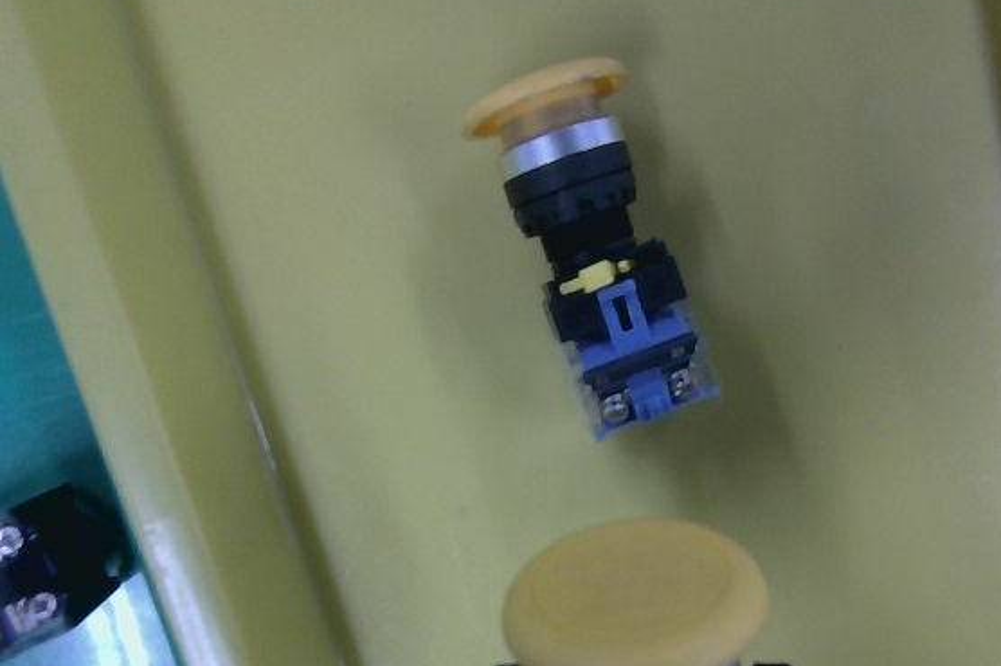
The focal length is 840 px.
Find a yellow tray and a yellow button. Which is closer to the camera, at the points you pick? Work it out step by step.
Yellow tray: at (893, 177), depth: about 21.7 cm
Yellow button: at (631, 611), depth: about 13.4 cm
Comparison: 13.4 < 21.7
Answer: yellow button
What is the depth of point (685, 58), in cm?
20.7
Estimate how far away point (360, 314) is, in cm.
20.6
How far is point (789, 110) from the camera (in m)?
0.211
